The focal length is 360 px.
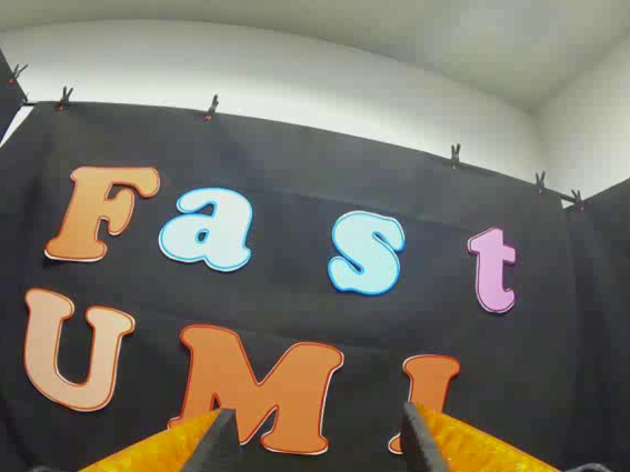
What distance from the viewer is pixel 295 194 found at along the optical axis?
2.494 feet

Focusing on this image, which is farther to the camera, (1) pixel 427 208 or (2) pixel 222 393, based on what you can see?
(1) pixel 427 208

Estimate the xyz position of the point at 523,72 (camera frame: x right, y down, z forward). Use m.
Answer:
(1.310, -1.195, 1.716)

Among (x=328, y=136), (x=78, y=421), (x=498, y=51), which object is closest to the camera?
(x=78, y=421)

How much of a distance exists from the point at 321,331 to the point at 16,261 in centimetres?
71.8

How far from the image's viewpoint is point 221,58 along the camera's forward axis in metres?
1.66

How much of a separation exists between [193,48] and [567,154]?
2291 mm

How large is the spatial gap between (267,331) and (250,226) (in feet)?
0.80

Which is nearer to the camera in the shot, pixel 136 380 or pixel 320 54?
pixel 136 380

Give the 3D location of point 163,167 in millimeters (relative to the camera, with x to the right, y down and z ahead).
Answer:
(-351, -185, 753)

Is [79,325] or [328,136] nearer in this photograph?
[79,325]

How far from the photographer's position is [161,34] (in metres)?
1.66

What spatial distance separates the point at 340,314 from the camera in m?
0.64

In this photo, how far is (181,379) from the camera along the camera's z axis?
60.7 centimetres

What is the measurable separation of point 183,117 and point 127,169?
0.22 metres

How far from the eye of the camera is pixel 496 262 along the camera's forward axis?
74.8 centimetres

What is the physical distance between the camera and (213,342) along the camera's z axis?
60.1 cm

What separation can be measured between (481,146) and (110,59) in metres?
2.20

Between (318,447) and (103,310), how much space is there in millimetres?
527

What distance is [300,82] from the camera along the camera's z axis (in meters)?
1.68

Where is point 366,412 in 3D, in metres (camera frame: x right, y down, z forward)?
(0.096, 0.375, 0.578)

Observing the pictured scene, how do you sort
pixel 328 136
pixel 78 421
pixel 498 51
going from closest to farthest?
pixel 78 421 < pixel 328 136 < pixel 498 51

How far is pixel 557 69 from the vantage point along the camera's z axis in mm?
1561
